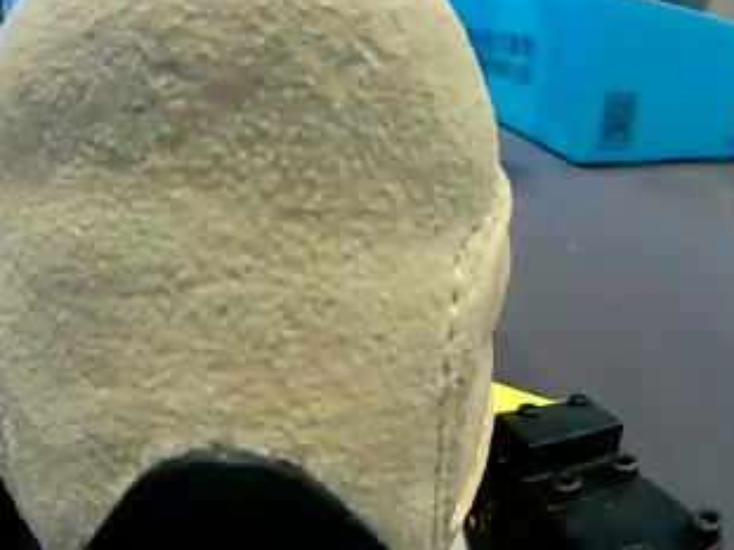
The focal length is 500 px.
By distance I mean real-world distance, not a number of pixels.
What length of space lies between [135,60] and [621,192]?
35.5cm

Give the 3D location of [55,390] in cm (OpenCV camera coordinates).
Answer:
(-3.5, 1.5, 4.9)

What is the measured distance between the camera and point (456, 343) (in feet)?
0.197

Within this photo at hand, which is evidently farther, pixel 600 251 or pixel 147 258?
pixel 600 251

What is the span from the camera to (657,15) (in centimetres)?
32.2

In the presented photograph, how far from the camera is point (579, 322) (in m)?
0.195

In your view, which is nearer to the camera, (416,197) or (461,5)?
(416,197)

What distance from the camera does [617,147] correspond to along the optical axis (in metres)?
0.372

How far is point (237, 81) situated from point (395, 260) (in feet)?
0.085

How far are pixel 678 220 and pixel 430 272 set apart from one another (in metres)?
0.310

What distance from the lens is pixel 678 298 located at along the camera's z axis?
209 mm

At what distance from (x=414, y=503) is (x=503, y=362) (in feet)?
0.396

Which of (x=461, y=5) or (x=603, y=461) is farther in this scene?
(x=461, y=5)

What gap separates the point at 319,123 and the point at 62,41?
0.099 feet

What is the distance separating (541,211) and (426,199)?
0.257 meters

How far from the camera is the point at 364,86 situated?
51 mm

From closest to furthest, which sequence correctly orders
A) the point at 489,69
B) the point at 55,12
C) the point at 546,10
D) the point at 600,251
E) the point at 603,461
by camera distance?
1. the point at 55,12
2. the point at 603,461
3. the point at 600,251
4. the point at 546,10
5. the point at 489,69

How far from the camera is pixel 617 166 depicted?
0.377 metres

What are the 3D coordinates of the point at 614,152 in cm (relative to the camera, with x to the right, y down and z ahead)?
(21.3, -9.2, 37.4)

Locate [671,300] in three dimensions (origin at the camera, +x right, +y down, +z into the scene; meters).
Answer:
(0.148, 0.018, 0.208)

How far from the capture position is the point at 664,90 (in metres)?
0.360

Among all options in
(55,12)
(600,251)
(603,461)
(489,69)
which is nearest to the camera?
(55,12)

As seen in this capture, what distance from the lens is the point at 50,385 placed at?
0.159 ft
